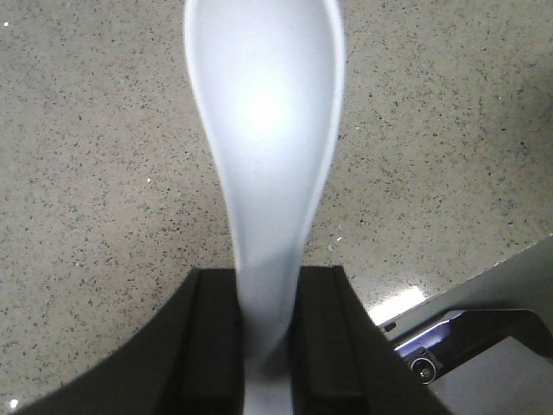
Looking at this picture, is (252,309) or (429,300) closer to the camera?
(252,309)

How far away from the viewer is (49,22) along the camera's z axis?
0.364 m

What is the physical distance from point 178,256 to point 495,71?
10.84 inches

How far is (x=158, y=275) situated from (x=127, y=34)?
0.201 metres

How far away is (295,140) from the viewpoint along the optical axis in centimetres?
10.2

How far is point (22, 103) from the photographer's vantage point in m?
0.345

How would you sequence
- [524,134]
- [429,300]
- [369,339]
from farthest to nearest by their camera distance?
[524,134] → [429,300] → [369,339]

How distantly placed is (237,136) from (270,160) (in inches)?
0.39

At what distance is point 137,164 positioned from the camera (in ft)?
1.064

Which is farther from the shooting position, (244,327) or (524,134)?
(524,134)

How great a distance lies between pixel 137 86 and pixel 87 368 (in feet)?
0.687

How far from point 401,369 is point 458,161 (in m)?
0.270

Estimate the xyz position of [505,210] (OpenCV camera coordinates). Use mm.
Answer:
(167, 15, 299)

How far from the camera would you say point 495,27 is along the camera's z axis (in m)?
0.338

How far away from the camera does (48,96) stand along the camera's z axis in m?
0.345

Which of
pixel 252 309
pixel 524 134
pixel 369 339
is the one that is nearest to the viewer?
pixel 369 339

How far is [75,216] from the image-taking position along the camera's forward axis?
31.7 cm

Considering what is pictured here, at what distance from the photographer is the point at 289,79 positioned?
102 mm

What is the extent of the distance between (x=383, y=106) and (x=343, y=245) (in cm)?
11.2

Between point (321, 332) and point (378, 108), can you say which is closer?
point (321, 332)

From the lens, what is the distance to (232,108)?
104 millimetres

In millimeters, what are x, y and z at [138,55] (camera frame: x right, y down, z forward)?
(-104, -109, 350)

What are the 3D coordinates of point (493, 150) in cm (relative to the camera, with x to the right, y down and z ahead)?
(16.5, -2.9, 31.1)
